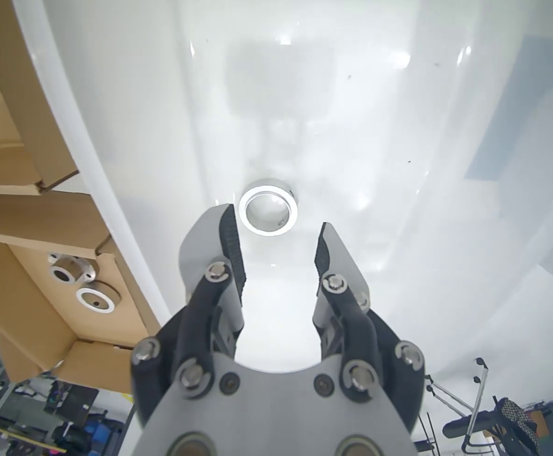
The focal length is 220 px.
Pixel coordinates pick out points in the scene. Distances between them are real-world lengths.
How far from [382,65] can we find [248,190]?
0.119 m

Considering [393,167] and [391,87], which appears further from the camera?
[393,167]

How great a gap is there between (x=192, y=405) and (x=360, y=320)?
56 millimetres

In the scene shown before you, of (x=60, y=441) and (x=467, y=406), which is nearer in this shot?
(x=467, y=406)

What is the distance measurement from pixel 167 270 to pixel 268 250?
0.404 ft

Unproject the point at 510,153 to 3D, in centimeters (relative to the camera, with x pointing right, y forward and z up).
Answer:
(17.9, 15.6, 5.8)

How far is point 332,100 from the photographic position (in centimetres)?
14.4

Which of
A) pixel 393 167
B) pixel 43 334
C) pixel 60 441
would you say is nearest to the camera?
pixel 393 167

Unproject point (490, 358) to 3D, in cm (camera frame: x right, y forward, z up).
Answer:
(209.4, 198.6, -128.3)

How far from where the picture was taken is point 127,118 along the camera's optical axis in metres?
0.158

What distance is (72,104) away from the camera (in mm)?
152

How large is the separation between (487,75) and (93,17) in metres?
0.250

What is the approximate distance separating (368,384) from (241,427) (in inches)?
1.32

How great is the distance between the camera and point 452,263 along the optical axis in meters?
0.224

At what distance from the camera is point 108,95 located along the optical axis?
0.150m

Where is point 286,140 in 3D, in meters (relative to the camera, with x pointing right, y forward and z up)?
(0.007, 0.161, 0.063)

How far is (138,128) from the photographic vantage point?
162 mm

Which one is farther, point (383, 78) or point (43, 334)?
point (43, 334)

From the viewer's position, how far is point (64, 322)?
0.341 m

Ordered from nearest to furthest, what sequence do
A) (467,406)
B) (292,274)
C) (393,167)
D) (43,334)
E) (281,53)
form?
(281,53), (393,167), (292,274), (43,334), (467,406)

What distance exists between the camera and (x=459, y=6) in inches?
4.35

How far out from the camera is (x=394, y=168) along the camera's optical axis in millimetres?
168

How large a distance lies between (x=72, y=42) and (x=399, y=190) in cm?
25.5
